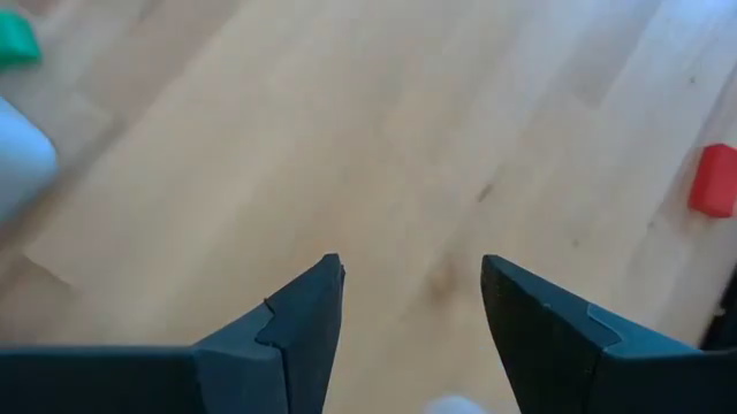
If one person said the green block located at (19, 45) is left of the red block located at (712, 199) and another said the red block located at (712, 199) is left of the green block located at (19, 45), which claim would be right, the second claim or the first claim?
Answer: the first claim
To push the red block located at (712, 199) toward the green block located at (19, 45), should I put my hand on the right or left side of the red block located at (712, 199), as seen from the camera?
Answer: right
If you read the image row by row starting at the bottom edge, which of the green block located at (19, 45) or the red block located at (712, 199) comes up first?
Answer: the red block
